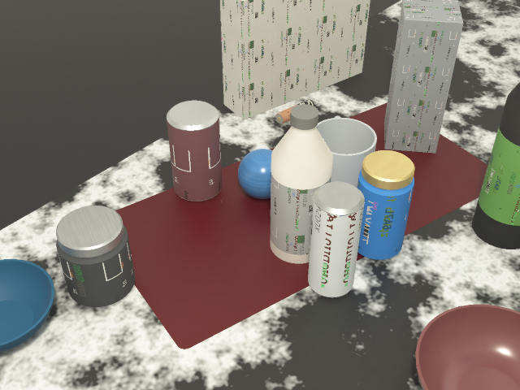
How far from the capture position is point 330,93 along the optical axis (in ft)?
3.604

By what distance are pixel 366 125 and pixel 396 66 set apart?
101mm

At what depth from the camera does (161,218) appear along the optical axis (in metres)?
0.858

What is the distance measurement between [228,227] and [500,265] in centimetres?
33.7

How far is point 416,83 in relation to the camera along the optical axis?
90.0 centimetres

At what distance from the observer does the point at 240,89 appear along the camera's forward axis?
1008mm

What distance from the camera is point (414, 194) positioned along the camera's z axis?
89.7 centimetres

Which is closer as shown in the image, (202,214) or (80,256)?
(80,256)

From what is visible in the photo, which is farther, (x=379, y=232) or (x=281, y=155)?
(x=379, y=232)

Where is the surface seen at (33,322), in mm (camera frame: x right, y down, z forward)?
(-247, 140, 721)

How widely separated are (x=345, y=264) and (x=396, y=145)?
12.16 inches

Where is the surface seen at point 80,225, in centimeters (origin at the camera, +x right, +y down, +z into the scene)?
(-19.3, 3.3, 71.0)

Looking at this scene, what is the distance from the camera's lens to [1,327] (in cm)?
71.8

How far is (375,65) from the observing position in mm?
1170

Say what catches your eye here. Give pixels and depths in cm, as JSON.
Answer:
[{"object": "ball", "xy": [256, 173], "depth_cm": 84.5}]

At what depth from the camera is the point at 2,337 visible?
27.85 inches

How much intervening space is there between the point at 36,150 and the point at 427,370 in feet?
6.510

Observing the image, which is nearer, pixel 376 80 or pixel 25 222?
pixel 25 222
